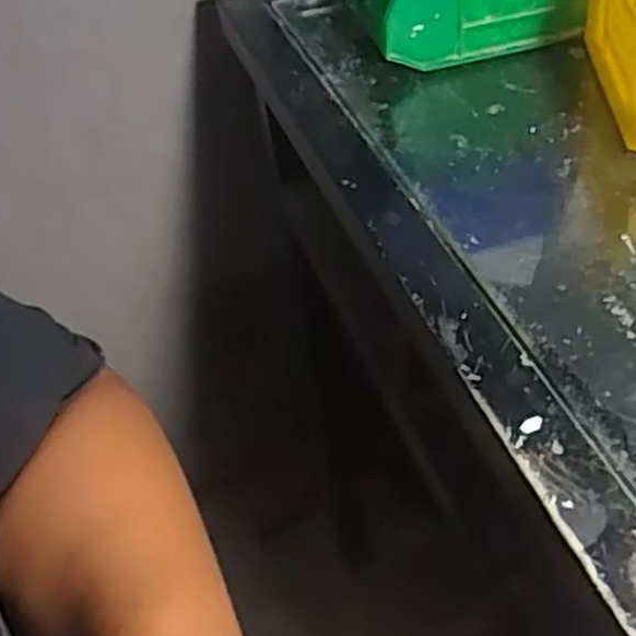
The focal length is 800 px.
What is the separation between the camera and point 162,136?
0.841 meters

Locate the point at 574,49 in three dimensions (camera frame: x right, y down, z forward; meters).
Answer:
(0.185, -0.194, 0.552)

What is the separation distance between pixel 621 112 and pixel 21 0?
1.598 ft

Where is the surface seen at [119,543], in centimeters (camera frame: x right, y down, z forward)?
(-7.5, 8.5, 32.5)

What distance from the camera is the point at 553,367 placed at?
0.359 metres

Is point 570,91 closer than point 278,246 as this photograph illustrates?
Yes

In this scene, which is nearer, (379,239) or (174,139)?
(379,239)

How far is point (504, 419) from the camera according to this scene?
1.134 ft

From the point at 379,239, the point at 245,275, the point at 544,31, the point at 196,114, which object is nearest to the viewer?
the point at 379,239

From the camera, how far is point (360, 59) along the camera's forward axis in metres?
0.567

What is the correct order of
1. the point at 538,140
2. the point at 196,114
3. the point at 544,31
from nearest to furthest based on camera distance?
1. the point at 538,140
2. the point at 544,31
3. the point at 196,114

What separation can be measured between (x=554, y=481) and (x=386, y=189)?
8.28 inches

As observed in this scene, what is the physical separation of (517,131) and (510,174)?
0.149 ft

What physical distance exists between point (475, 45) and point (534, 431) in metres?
0.319

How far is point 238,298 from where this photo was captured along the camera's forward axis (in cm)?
92.4

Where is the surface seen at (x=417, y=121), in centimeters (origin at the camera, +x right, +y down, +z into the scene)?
(6.6, -12.8, 50.8)

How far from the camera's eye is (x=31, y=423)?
14.47 inches

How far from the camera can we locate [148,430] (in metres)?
0.390

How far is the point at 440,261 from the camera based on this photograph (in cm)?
41.3

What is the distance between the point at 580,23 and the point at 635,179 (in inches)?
6.73

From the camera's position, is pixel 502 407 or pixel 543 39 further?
pixel 543 39

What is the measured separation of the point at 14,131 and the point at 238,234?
0.251 m

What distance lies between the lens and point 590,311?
1.242 ft
